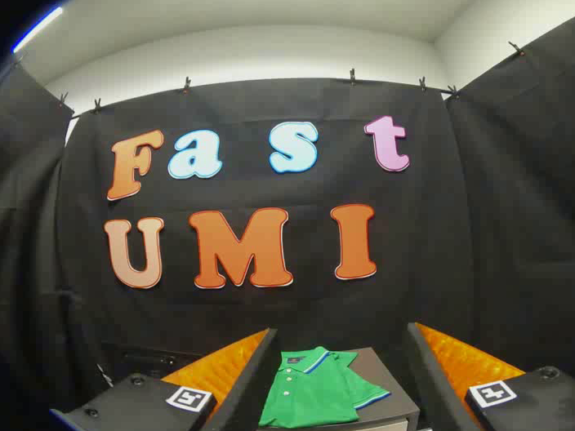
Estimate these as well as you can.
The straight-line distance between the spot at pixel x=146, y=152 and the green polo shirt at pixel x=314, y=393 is 1.175 m.
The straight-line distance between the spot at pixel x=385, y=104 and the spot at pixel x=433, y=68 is 1.361 m.
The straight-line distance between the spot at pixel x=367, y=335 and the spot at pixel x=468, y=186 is 0.926 m.
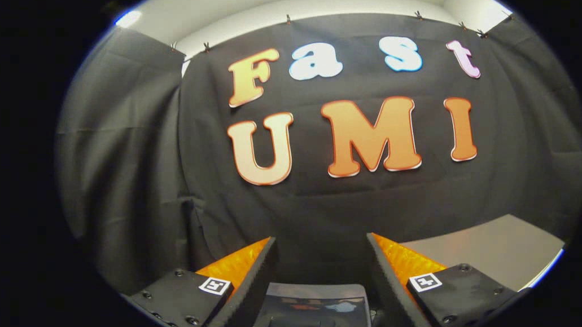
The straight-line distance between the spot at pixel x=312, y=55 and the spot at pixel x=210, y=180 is 0.779 m.
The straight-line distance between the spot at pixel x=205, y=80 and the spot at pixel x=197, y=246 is 0.960 m.
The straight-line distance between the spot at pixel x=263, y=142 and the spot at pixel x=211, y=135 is 0.288 m.
